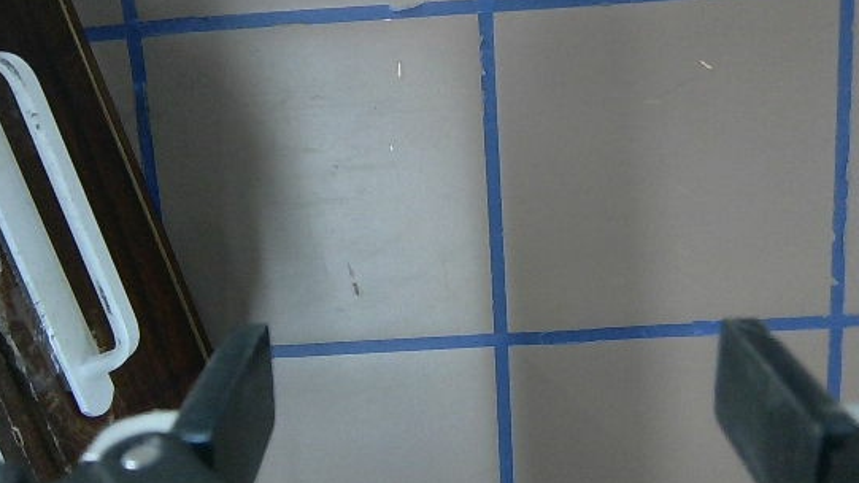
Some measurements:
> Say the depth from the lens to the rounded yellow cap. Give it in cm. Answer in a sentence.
I don't see any rounded yellow cap in this image.
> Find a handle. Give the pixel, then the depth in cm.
x=30, y=215, 36.3cm
